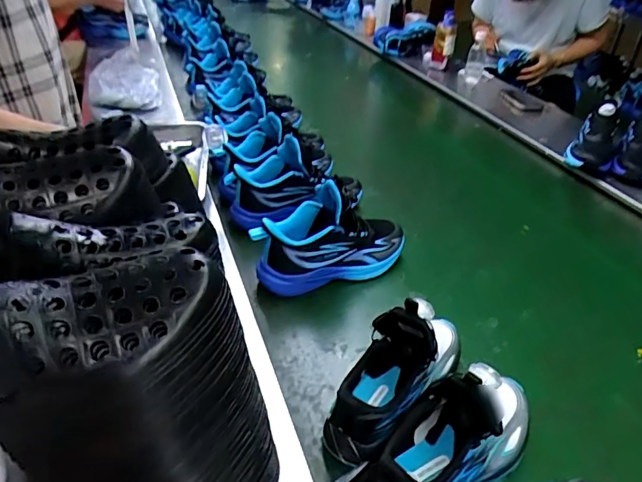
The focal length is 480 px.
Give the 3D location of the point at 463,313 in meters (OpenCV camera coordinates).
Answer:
(0.205, 0.104, 0.692)

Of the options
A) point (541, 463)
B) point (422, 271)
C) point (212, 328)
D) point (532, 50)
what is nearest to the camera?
point (212, 328)

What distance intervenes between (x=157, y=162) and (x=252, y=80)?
24.01 inches

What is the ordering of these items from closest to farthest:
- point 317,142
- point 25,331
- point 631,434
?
point 25,331, point 631,434, point 317,142

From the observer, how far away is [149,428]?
29.1 cm

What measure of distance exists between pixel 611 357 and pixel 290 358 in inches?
17.01

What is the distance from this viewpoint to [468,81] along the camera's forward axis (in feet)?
5.030

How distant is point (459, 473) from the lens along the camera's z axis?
1.392ft

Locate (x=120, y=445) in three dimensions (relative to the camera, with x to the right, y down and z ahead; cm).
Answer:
(-12.0, 12.2, 28.8)

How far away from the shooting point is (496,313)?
69.5 cm

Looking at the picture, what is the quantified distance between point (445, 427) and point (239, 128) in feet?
2.374

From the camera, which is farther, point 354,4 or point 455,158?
point 354,4

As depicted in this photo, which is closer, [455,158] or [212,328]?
[212,328]

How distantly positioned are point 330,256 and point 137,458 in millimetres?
433

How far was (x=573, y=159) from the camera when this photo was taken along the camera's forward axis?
3.500 feet

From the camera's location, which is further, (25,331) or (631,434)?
(631,434)

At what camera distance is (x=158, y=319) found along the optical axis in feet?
0.932

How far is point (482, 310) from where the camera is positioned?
700 millimetres

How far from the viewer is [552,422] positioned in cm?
54.2

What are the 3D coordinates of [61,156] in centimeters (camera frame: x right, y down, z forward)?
(-23.5, -7.6, 43.6)

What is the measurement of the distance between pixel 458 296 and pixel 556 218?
18.54 inches

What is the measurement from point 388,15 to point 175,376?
6.307 feet

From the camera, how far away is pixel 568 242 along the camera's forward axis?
97.6 cm
